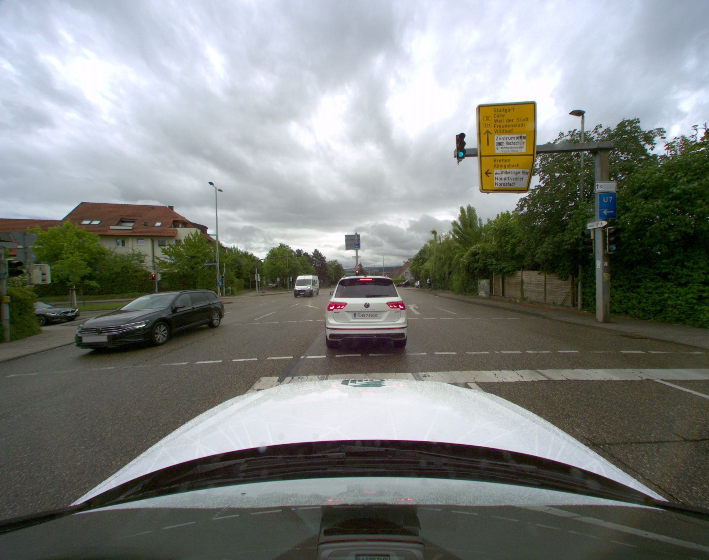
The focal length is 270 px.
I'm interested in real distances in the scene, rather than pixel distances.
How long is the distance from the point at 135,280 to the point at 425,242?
3929 centimetres

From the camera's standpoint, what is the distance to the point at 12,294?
9.06m

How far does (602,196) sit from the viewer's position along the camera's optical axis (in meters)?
9.26

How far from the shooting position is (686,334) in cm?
715

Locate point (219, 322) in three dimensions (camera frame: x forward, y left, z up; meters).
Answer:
(10.46, 5.53, -1.72)

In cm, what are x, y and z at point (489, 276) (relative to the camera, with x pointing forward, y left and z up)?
(2043, -1000, 14)

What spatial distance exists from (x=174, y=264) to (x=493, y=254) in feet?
123

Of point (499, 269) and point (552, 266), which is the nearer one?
point (552, 266)

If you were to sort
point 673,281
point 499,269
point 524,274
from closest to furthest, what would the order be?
point 673,281
point 524,274
point 499,269

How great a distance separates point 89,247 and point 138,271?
17.3ft

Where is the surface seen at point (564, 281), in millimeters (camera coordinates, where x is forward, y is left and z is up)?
(13258, -10250, -139)

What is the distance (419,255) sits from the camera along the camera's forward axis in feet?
158

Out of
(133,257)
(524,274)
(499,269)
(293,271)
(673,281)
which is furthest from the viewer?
(293,271)

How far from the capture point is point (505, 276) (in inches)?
716

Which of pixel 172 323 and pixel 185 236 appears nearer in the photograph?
pixel 172 323

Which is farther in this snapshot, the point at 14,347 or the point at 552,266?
the point at 552,266

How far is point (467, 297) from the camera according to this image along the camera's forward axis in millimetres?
21379

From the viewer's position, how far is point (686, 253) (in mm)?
8095

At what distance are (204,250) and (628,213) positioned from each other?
39002 millimetres

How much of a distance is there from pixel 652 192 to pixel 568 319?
478 centimetres

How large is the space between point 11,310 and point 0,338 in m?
0.88

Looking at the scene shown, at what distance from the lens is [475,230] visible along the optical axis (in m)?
22.8

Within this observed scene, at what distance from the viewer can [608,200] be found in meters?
9.25
